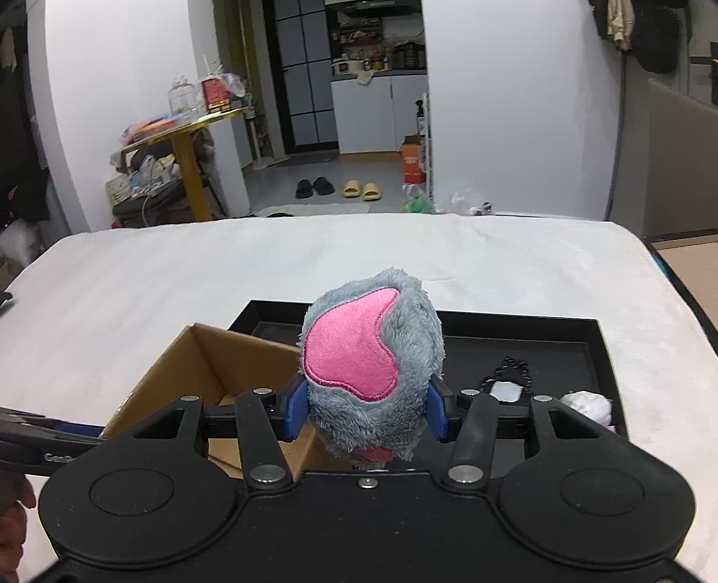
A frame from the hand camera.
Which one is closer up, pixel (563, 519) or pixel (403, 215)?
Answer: pixel (563, 519)
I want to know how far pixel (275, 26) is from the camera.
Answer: about 241.7 cm
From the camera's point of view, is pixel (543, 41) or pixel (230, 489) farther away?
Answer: pixel (543, 41)
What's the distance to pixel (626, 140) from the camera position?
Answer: about 104.2 cm
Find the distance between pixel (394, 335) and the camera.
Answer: about 12.1 cm
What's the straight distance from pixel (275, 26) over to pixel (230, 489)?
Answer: about 358.2 cm
